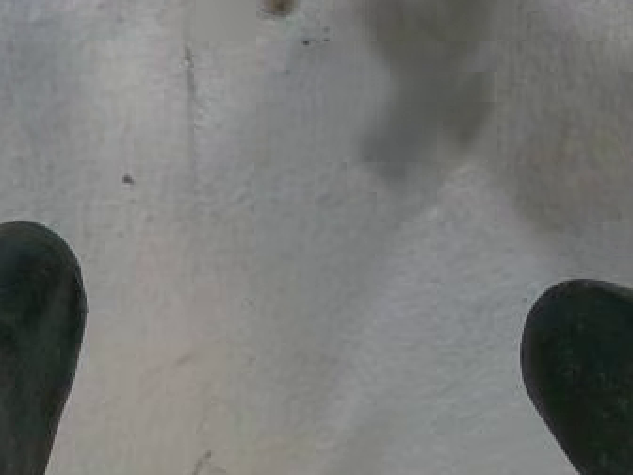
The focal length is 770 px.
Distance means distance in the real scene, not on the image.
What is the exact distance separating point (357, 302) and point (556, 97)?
0.070 m

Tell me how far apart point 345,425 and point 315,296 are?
0.044 metres

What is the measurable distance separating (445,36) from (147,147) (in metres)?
0.071

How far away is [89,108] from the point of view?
6.21 inches

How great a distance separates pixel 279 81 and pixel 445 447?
126 mm

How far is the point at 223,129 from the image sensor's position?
16.9 cm

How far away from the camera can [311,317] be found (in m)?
0.198

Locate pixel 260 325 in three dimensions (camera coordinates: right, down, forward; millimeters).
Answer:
(-14, 22, 194)

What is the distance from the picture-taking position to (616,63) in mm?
192

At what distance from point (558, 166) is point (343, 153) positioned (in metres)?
0.059

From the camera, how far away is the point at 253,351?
0.645ft

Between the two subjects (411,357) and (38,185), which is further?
(411,357)

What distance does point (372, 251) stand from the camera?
19.5 centimetres

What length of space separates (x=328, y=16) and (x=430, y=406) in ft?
0.383

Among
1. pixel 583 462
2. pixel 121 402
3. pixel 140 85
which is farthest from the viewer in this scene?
pixel 121 402

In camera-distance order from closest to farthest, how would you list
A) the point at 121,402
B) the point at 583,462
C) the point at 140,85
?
the point at 583,462
the point at 140,85
the point at 121,402

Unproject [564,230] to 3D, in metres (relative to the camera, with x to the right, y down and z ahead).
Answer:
(0.066, -0.002, 0.210)

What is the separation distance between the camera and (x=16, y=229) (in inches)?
3.85

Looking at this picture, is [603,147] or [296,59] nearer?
[296,59]

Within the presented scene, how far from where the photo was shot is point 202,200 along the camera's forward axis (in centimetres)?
17.5

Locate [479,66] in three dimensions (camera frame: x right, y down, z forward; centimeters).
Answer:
(3.7, -3.9, 18.1)

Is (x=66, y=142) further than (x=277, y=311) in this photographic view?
No

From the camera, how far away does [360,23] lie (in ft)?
0.548
